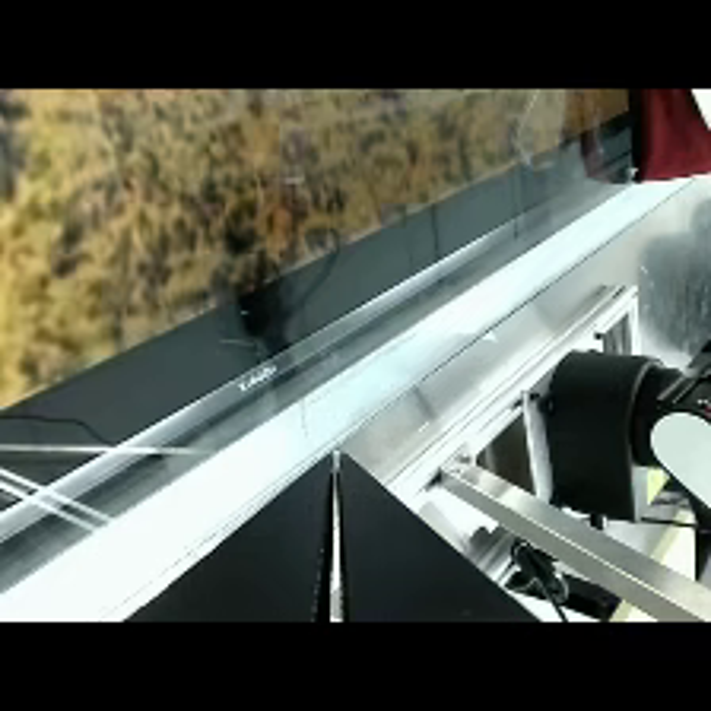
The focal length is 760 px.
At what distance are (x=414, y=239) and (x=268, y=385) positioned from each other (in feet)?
0.520

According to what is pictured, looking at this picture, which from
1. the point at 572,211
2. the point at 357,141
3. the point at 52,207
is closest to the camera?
the point at 52,207

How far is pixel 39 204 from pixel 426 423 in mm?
321

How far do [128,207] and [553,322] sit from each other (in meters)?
0.445

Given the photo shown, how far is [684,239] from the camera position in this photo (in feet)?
3.024

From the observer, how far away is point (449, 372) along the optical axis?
57.0 centimetres

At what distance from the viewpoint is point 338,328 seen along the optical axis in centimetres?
47.1

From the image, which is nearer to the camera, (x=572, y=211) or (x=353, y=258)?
(x=353, y=258)

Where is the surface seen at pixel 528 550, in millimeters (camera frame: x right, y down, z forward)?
(169, 157, 652)

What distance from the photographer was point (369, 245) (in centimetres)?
48.4

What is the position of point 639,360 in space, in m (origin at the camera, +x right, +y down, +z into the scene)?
(0.255, -0.006, 0.631)

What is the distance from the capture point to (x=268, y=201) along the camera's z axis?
41.4 cm

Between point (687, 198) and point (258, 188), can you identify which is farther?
point (687, 198)

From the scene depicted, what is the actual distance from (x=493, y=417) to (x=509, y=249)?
0.136 m

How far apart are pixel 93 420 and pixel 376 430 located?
212 mm

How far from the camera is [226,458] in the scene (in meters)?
0.417

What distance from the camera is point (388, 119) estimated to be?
0.483m

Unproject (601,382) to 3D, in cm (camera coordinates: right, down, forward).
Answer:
(22.3, 1.2, 62.8)

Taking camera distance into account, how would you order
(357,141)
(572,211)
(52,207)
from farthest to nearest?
(572,211), (357,141), (52,207)

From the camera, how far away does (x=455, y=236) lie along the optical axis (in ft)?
1.817

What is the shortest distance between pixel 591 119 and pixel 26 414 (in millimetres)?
578

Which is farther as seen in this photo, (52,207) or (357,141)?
(357,141)

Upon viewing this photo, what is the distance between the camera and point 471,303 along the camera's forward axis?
581 mm
